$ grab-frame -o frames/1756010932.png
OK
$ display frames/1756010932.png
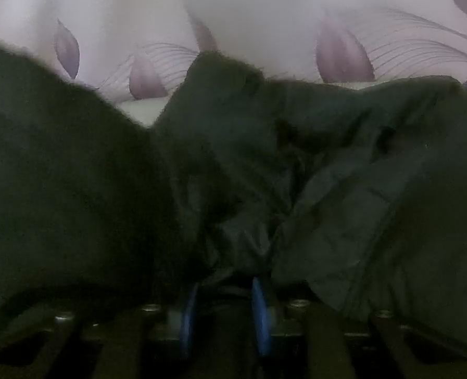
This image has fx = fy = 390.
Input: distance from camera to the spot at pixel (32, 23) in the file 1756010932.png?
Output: around 475 mm
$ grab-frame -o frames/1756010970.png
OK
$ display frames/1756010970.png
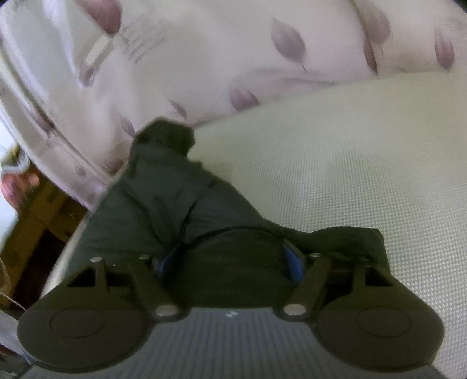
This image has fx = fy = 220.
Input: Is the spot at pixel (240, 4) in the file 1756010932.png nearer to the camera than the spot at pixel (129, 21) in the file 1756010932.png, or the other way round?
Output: the spot at pixel (240, 4) in the file 1756010932.png
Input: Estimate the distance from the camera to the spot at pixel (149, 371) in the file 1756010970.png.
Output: around 35 mm
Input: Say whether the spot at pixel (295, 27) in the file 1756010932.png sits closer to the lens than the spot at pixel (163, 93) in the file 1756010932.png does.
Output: yes
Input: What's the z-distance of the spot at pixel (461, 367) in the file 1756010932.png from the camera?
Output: around 60 mm
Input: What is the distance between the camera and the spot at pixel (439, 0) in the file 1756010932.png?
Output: around 287 mm
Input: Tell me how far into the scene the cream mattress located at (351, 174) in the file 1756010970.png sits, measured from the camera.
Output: around 189 mm
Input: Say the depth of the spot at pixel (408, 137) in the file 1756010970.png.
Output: around 173 mm
